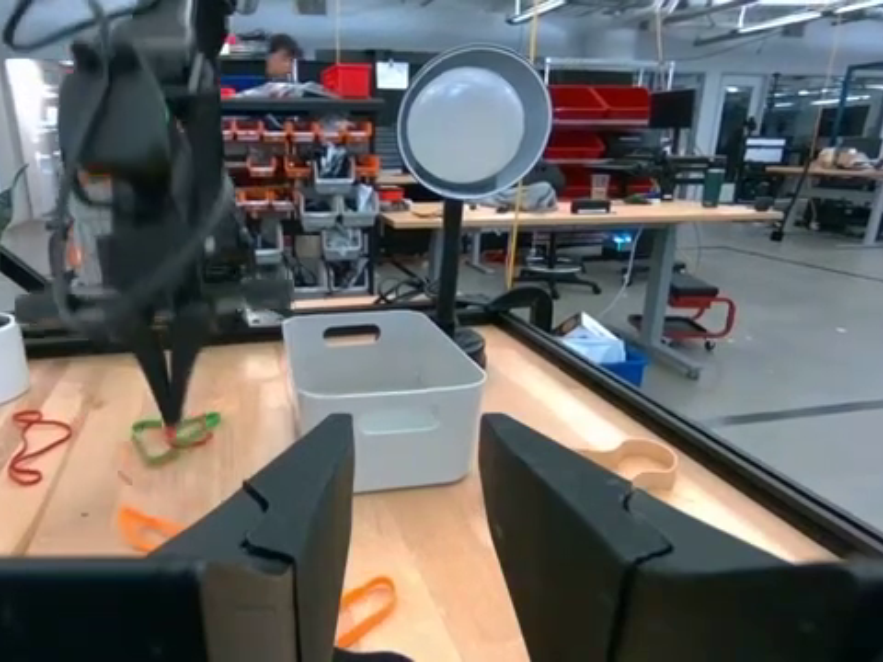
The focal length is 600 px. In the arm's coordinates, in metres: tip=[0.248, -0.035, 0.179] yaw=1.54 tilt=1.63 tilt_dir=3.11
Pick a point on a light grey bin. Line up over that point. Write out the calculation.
Light grey bin: at (429, 416)
Spot straight below the gripper: below the picture
Gap right in the picture ≈ 0.037 m
Gap up in the picture ≈ 0.284 m
Picture right, in the arm's axes = (cos(yaw), sin(yaw)) = (cos(1.54), sin(1.54)) = (0.031, 1.000)
Picture up, in the arm's axes = (-sin(yaw), cos(yaw)) = (-1.000, 0.031)
Move = gap right · picture right + gap up · picture up = 0.037 · (0.031, 1.000) + 0.284 · (-1.000, 0.031) = (-0.283, 0.046) m
Goal = tip + move = (0.248, -0.035) + (-0.283, 0.046) = (-0.035, 0.011) m
Distance to move = √((-0.283)² + 0.046²) = 0.287 m
Lined up before the move (within 0.02 m)? 0.287 ≥ 0.02, so no
